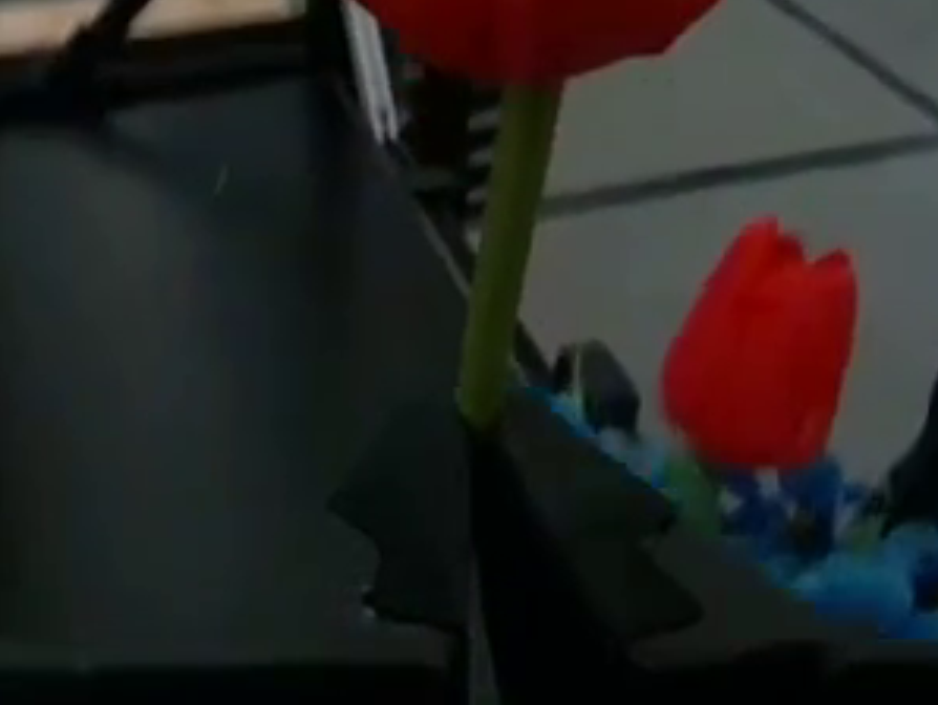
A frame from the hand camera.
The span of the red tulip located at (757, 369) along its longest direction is 4.4 cm.
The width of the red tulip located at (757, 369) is 2.9 cm.
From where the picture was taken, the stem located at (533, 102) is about 8.9 cm away.
